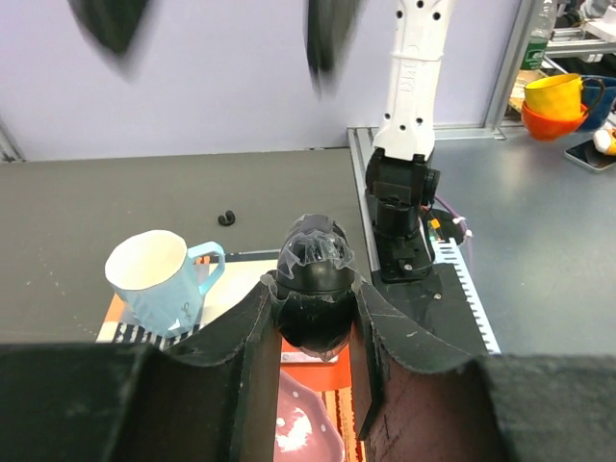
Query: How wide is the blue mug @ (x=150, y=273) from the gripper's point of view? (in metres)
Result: 0.113 m
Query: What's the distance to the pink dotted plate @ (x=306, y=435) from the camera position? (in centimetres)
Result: 35.5 cm
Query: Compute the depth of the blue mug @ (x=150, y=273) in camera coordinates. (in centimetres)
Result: 42.8 cm
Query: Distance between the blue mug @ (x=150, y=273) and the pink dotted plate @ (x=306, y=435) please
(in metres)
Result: 0.242 m
